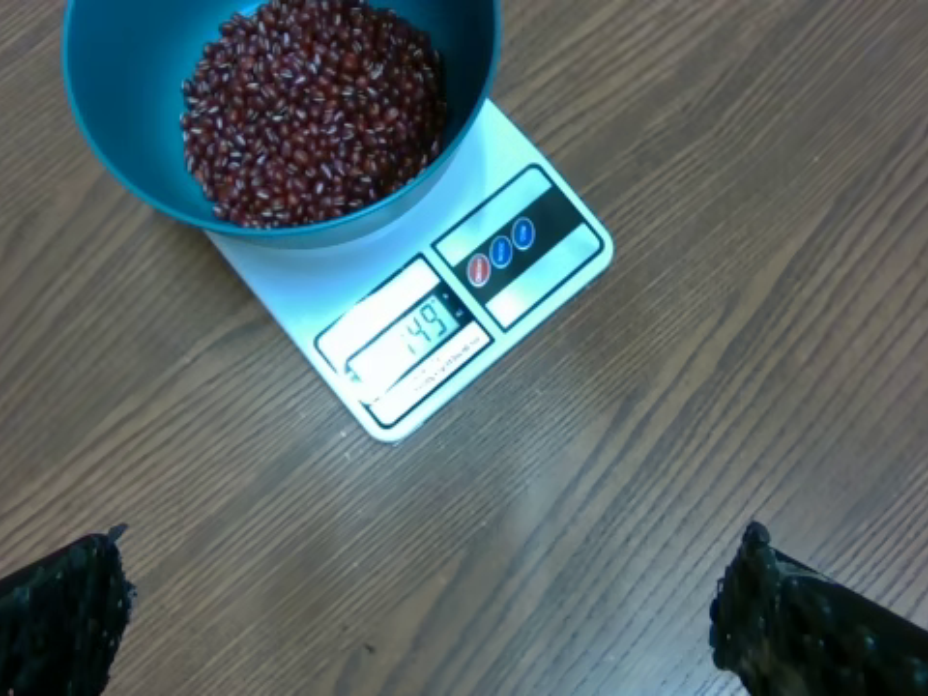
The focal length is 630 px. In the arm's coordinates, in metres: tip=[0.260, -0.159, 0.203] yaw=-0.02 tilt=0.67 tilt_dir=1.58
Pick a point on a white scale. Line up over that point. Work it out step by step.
White scale: at (406, 306)
Going straight down, the gripper lands at: (439, 513)
Gap right in the image ≈ -0.017 m
Gap up in the image ≈ 0.096 m
Image right, in the arm's axes = (cos(yaw), sin(yaw)) = (cos(-0.02), sin(-0.02)) = (1.000, -0.020)
Image up, in the arm's axes = (-sin(yaw), cos(yaw)) = (0.020, 1.000)
Move = gap right × image right + gap up × image up = -0.017 × (1.000, -0.020) + 0.096 × (0.020, 1.000) = (-0.015, 0.096) m
Goal = tip + move = (0.260, -0.159) + (-0.015, 0.096) = (0.245, -0.063) m
Distance to move = √((-0.015)² + 0.096²) = 0.097 m
Lined up already (within 0.02 m)? 0.097 ≥ 0.02, so no
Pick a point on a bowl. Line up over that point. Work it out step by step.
Bowl: at (132, 39)
Going straight down, the gripper lands at: (439, 513)
Gap right in the image ≈ -0.133 m
Gap up in the image ≈ 0.197 m
Image right, in the arm's axes = (cos(yaw), sin(yaw)) = (cos(-0.02), sin(-0.02)) = (1.000, -0.020)
Image up, in the arm's axes = (-sin(yaw), cos(yaw)) = (0.020, 1.000)
Move = gap right × image right + gap up × image up = -0.133 × (1.000, -0.020) + 0.197 × (0.020, 1.000) = (-0.129, 0.200) m
Goal = tip + move = (0.260, -0.159) + (-0.129, 0.200) = (0.131, 0.041) m
Distance to move = √((-0.129)² + 0.200²) = 0.238 m
Lined up already (within 0.02 m)? 0.238 ≥ 0.02, so no
